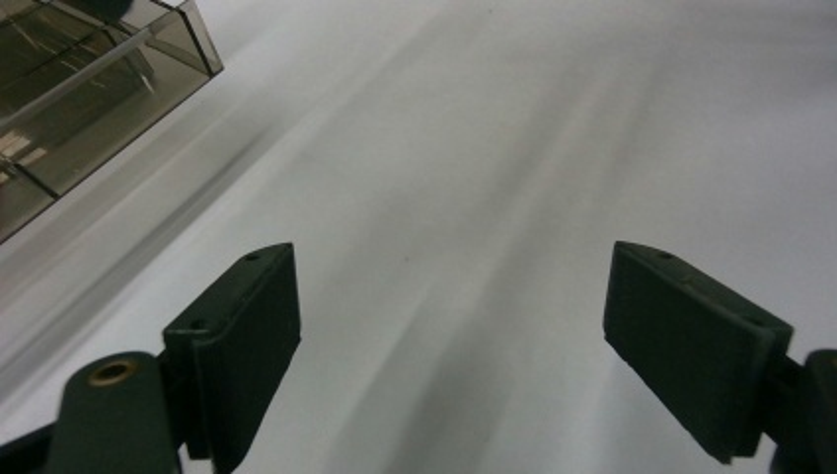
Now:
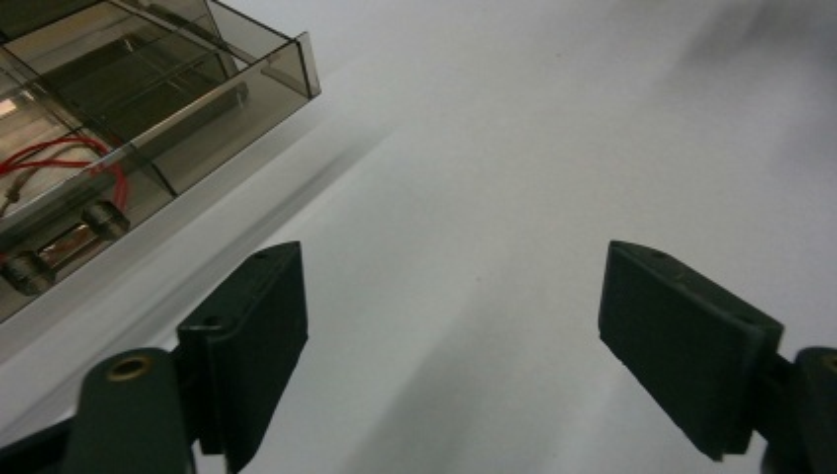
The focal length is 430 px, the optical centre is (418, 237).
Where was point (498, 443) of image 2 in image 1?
[428, 430]
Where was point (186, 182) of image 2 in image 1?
[73, 179]
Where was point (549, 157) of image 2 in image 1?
[480, 122]
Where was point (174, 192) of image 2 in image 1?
[54, 193]
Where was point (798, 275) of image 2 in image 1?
[727, 227]
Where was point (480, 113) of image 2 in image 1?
[408, 80]
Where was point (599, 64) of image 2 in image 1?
[531, 20]
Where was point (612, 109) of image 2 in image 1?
[545, 67]
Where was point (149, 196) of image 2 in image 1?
[20, 200]
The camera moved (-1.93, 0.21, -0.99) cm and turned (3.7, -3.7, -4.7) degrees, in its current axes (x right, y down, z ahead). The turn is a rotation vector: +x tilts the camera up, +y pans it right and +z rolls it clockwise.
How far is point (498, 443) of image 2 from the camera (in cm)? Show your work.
Match in image 1: (428, 430)
Lens distortion: small
Corrected for the turn = (428, 430) rotated by (-3.7, 3.7, 4.7) degrees = (439, 466)
Disparity in x = 439 - 498 = -59 px
Pixels from centre = 439 - 418 = 21 px
Depth = (focal length * move right - pixels from centre * move ahead) / disparity = (430 * (-1.93) - 21 * (-0.99)) / (-59) = (-829.9 - (-20.79)) / (-59) = -809.11 / (-59) = 13.7 cm
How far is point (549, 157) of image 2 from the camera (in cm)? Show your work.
Match in image 1: (480, 122)
Lens distortion: small
Corrected for the turn = (480, 122) rotated by (-3.7, 3.7, 4.7) degrees = (516, 157)
Disparity in x = 516 - 549 = -33 px
Pixels from centre = 516 - 418 = 98 px
Depth = (focal length * move right - pixels from centre * move ahead) / disparity = (430 * (-1.93) - 98 * (-0.99)) / (-33) = (-829.9 - (-97.02)) / (-33) = -732.88 / (-33) = 22.2 cm
